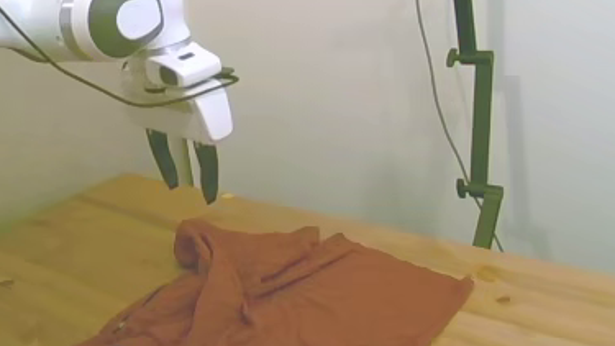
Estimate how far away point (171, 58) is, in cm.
79.3
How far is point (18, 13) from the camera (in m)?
0.748
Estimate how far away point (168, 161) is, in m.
0.919
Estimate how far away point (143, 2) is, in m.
0.729
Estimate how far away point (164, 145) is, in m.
0.912
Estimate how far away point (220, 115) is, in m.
0.788
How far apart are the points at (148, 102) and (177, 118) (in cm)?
6.5
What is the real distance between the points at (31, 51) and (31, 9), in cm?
5.1
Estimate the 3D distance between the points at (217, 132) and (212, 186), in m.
0.105
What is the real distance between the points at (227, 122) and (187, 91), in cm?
6.4
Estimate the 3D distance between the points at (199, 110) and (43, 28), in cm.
20.5
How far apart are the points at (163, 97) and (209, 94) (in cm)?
8.7
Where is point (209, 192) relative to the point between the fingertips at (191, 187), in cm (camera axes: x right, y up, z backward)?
2.6, -0.1, 4.3
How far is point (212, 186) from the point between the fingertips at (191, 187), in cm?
5.3
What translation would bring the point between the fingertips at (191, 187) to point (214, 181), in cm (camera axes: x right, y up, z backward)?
3.3, 1.5, 4.3
